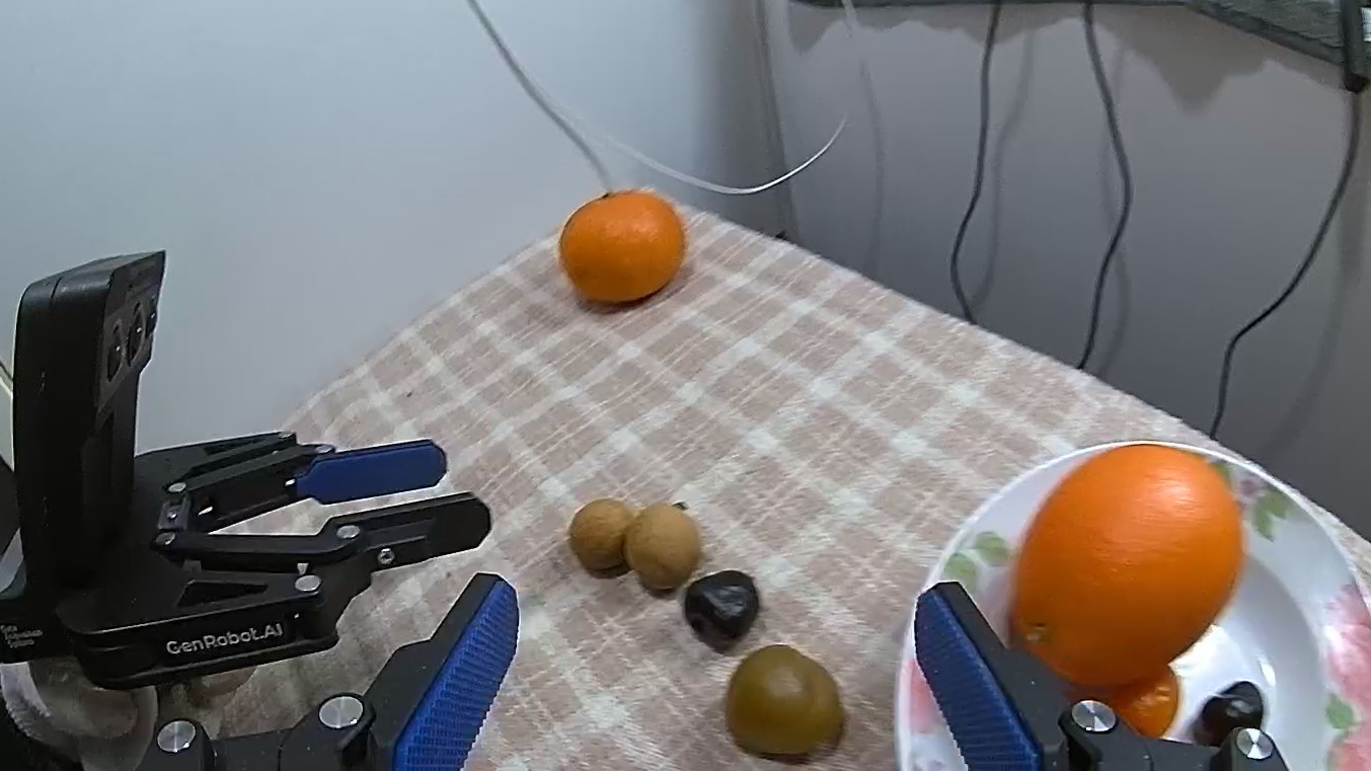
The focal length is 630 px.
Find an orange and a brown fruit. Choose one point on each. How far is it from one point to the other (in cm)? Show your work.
Orange: at (619, 242), depth ~ 31.9 cm
Brown fruit: at (665, 544), depth ~ 20.8 cm
Gap in the image plane ~ 14.1 cm
Depth gap = 31.9 - 20.8 = 11.1 cm
Total distance = sqrt(gap in the image plane**2 + depth gap**2) = sqrt(14.1**2 + 11.1**2) = 17.9 cm
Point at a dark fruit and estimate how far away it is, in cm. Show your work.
Pixel: (720, 604)
Opposite edges: (689, 624), (757, 590)
Span in the image = sqrt((757 - 689)**2 + (624 - 590)**2) = 76 px
Actual span ~ 2.5 cm
Distance from the camera = focal length * actual span / span in the image = 630 * 2.5 / 76 = 20.7 cm
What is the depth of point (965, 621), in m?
0.096
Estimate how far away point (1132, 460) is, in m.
0.140
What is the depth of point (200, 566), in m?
0.127
